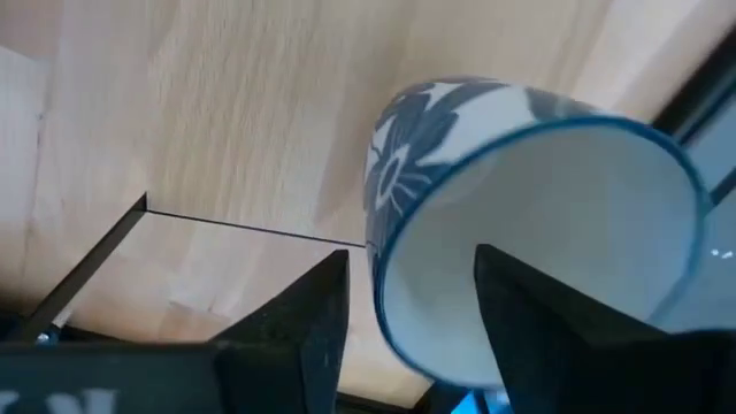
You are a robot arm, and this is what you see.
the spot at (409, 301) to the spot at (504, 35) straight line (mm): 136
depth to the spot at (404, 383) (mm): 339
the spot at (697, 150) depth (from camera) (mm): 241
the spot at (677, 131) camera distance (mm): 236
the spot at (84, 174) depth estimate (mm): 225
the spot at (618, 262) vs the spot at (504, 35) farther: spot at (504, 35)
the spot at (409, 301) z-depth (mm): 103
the spot at (697, 150) to the spot at (618, 262) straight line (mm): 203
